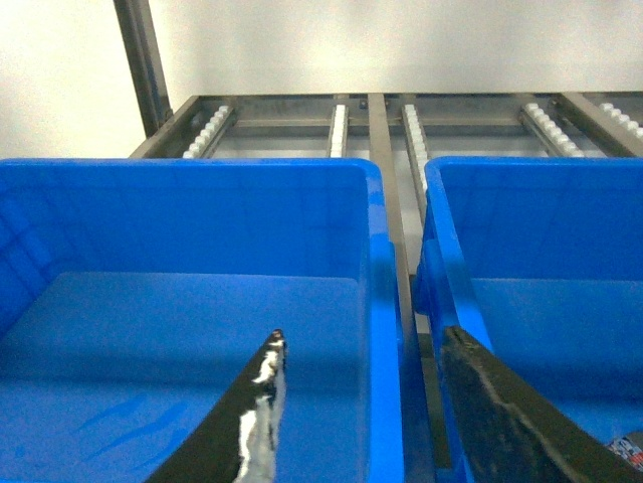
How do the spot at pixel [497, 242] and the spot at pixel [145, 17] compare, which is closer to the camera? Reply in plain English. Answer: It looks like the spot at pixel [497, 242] is nearer.
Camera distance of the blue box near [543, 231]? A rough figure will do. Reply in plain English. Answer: Roughly 44 cm.
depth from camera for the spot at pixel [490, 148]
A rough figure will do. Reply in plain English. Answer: Around 96 cm.
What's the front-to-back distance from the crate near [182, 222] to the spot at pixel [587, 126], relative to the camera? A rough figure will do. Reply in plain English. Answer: About 39 cm.
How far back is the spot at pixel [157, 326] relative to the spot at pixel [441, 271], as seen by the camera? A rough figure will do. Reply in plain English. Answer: by 16 cm
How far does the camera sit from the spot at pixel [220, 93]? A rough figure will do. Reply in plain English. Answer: Around 98 cm.
